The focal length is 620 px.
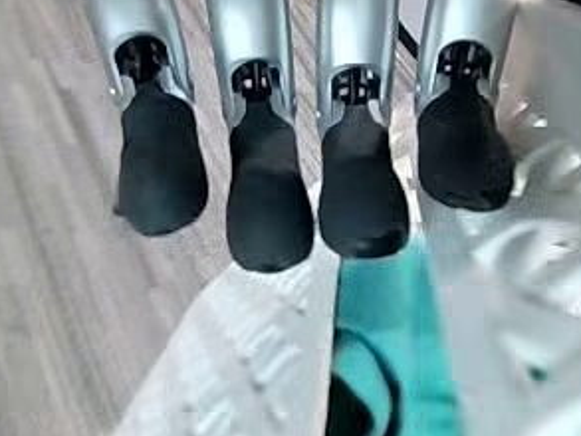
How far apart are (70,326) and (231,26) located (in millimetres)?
842

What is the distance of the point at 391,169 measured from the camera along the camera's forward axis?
0.115 metres

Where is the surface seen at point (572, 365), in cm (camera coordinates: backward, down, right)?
(-10.7, 2.5, 4.8)

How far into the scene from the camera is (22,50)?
3.597 ft

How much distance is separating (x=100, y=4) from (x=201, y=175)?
37 mm

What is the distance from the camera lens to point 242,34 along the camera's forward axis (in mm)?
119

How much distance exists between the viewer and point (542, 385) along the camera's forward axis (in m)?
0.115

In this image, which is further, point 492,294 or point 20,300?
point 20,300

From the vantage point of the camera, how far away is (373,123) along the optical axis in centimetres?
11.6

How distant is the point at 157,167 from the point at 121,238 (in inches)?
36.73

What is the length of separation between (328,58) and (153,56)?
0.034 m

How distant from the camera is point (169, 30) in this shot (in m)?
0.121

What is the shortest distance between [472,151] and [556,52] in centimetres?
2.1

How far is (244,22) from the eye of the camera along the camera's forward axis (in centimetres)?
11.7

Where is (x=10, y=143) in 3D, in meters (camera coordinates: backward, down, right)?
(-0.984, -0.119, -0.440)

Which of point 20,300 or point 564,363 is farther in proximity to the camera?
point 20,300

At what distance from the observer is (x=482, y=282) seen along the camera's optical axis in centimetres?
11.9

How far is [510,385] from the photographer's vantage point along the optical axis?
119mm

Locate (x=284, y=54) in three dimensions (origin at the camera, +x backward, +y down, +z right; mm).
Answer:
(-124, -34, -1)
